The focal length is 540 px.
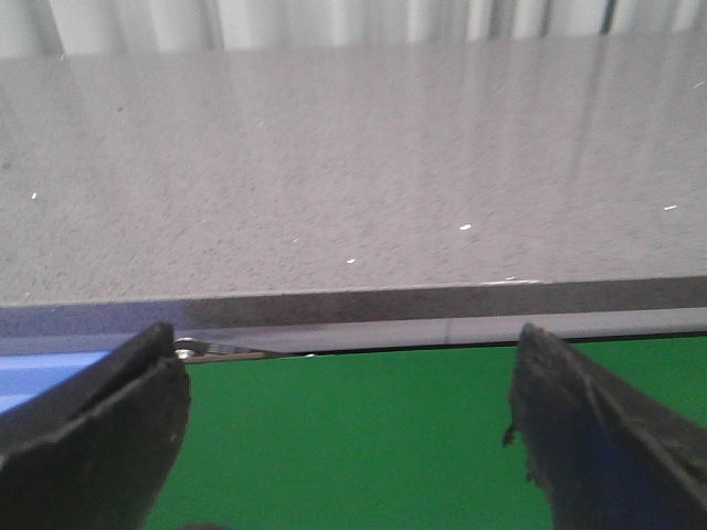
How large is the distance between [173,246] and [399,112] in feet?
1.205

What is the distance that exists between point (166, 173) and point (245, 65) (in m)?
0.360

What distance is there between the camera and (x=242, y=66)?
90.1 centimetres

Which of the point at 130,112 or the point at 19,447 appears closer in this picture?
the point at 19,447

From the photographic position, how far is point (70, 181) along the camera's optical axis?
606mm

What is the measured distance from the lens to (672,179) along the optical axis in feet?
1.860

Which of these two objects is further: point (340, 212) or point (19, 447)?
point (340, 212)

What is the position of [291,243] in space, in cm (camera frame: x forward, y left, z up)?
(50.2, 5.9, -0.3)

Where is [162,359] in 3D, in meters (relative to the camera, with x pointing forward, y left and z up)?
(0.097, 0.034, -0.021)

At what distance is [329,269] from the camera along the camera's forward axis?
1.539 feet

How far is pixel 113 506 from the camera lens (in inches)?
3.23

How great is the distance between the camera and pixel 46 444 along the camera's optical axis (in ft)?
0.219

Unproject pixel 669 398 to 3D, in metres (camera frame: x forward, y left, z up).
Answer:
(0.385, -0.222, -0.111)

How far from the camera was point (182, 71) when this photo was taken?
0.890m

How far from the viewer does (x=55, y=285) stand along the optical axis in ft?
1.527

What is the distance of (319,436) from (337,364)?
6.0cm

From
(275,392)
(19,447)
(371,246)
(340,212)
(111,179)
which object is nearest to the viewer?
(19,447)

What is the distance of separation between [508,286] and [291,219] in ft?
0.712

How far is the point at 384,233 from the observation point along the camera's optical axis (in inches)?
20.04

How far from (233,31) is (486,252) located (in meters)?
0.700

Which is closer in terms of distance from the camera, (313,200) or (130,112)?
(313,200)

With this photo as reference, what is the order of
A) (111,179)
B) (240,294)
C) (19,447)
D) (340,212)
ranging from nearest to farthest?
(19,447), (240,294), (340,212), (111,179)

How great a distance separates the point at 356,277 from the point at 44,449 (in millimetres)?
396
